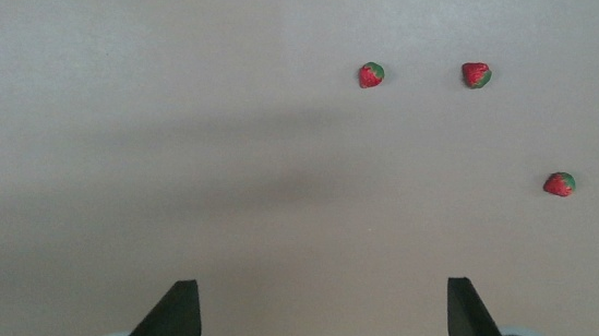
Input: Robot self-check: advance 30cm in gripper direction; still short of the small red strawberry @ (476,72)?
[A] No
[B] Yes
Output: [B]
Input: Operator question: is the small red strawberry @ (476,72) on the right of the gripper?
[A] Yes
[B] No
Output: [A]
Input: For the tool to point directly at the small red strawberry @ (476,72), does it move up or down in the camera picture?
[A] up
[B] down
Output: [A]
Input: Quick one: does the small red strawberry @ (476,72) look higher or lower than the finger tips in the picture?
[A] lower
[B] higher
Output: [B]
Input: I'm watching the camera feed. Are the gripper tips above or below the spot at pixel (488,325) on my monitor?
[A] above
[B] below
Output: [A]
